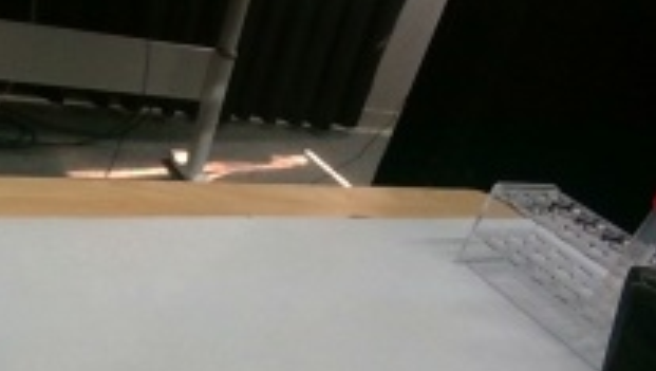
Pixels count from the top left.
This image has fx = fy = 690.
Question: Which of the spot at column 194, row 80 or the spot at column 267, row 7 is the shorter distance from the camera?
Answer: The spot at column 194, row 80 is in front.

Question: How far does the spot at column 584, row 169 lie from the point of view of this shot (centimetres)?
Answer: The spot at column 584, row 169 sits about 143cm away.

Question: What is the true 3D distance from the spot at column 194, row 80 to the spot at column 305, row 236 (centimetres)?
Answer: They're about 151cm apart.

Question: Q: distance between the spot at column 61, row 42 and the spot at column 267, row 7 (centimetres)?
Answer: About 92cm apart.

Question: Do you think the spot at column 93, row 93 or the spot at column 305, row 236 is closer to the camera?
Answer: The spot at column 305, row 236 is the nearer one.

